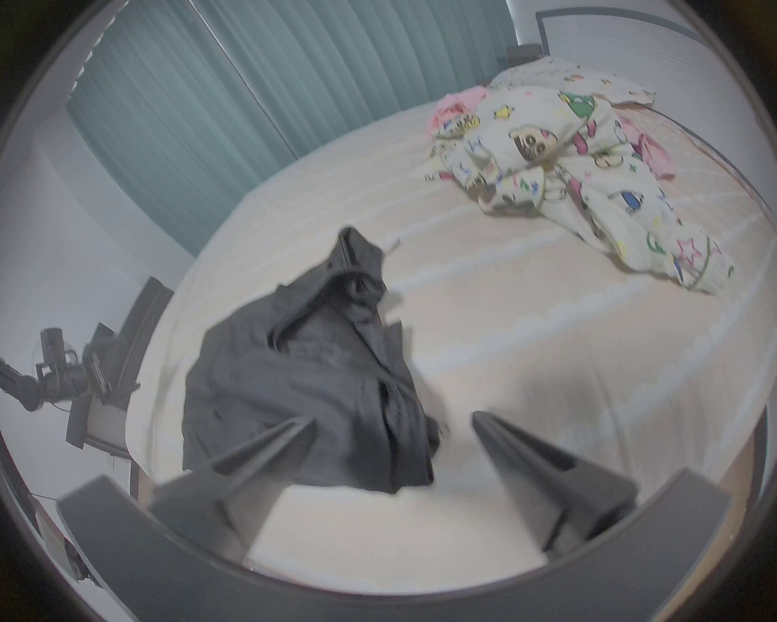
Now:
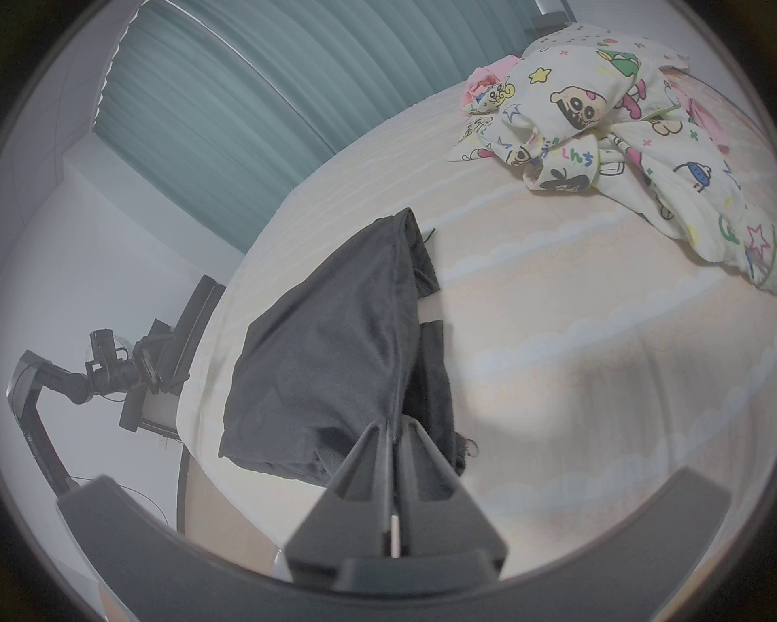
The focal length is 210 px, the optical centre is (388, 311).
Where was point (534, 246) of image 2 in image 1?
[485, 258]
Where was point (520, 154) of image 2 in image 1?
[477, 180]
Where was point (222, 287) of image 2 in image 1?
[169, 291]
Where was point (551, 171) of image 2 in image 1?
[502, 196]
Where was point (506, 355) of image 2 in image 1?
[464, 348]
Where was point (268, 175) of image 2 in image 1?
[226, 174]
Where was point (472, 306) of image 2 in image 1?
[433, 308]
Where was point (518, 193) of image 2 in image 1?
[473, 214]
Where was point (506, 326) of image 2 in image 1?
[463, 324]
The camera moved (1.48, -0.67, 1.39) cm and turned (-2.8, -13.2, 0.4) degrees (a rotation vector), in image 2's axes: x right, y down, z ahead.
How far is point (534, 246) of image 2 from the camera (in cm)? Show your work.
Same point in image 1: (485, 258)
Lens distortion: too large to triangulate
Depth by eye: about 13.2 cm
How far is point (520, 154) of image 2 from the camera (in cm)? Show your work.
Same point in image 1: (477, 180)
Lens distortion: too large to triangulate
Depth by eye: about 13.2 cm
